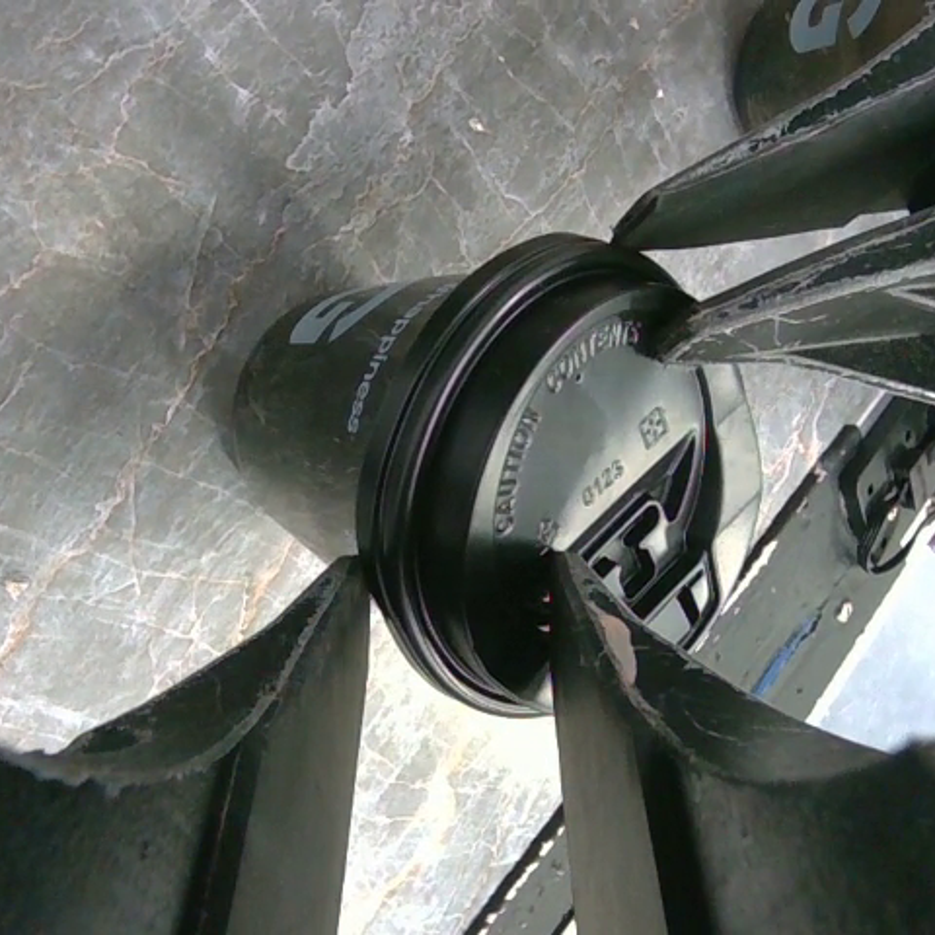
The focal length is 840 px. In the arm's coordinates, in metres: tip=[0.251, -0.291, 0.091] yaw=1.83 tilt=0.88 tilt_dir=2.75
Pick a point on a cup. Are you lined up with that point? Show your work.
Cup: pixel (308, 390)
Going straight down, the gripper lands at: (453, 575)
Error right in the picture ≈ -0.009 m
Error up in the picture ≈ 0.029 m
Picture right, in the arm's axes = (cos(yaw), sin(yaw)) = (cos(1.83), sin(1.83)) = (-0.256, 0.967)
Picture up, in the arm's axes = (-sin(yaw), cos(yaw)) = (-0.967, -0.256)
Move = error right × picture right + error up × picture up = -0.009 × (-0.256, 0.967) + 0.029 × (-0.967, -0.256) = (-0.026, -0.016) m
Goal = tip + move = (0.251, -0.291) + (-0.026, -0.016) = (0.225, -0.307) m
Distance to move = √((-0.026)² + (-0.016)²) = 0.031 m
Lined up (within 0.02 m)? 0.031 ≥ 0.02, so no
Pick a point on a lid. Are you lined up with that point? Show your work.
Lid: pixel (542, 448)
Going straight down, the gripper lands at: (453, 575)
Error right in the picture ≈ 0.005 m
Error up in the picture ≈ 0.024 m
Picture right, in the arm's axes = (cos(yaw), sin(yaw)) = (cos(1.83), sin(1.83)) = (-0.256, 0.967)
Picture up, in the arm's axes = (-sin(yaw), cos(yaw)) = (-0.967, -0.256)
Move = error right × picture right + error up × picture up = 0.005 × (-0.256, 0.967) + 0.024 × (-0.967, -0.256) = (-0.024, -0.001) m
Goal = tip + move = (0.251, -0.291) + (-0.024, -0.001) = (0.227, -0.292) m
Distance to move = √((-0.024)² + (-0.001)²) = 0.024 m
Lined up (within 0.02 m)? 0.024 ≥ 0.02, so no
